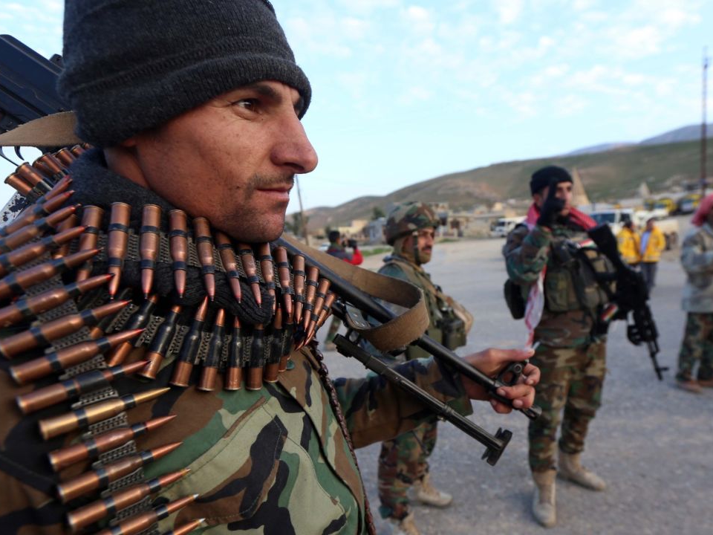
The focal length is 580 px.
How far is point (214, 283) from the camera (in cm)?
106.9
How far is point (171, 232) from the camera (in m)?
1.081
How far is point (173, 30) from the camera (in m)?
1.066
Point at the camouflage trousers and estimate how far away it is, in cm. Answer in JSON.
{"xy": [564, 400], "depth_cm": 276.1}
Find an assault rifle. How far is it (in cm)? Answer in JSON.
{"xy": [631, 297], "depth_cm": 301.5}
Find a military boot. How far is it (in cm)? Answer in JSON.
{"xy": [544, 498], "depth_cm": 262.6}
